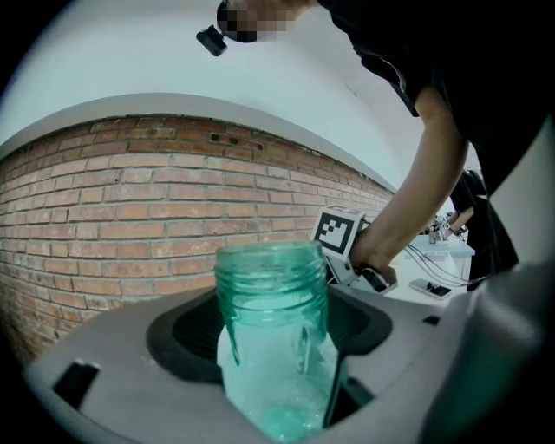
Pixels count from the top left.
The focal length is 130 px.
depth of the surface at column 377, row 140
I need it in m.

About 1.121 m

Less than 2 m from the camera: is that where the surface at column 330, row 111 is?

Yes

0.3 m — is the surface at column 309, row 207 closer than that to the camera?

No

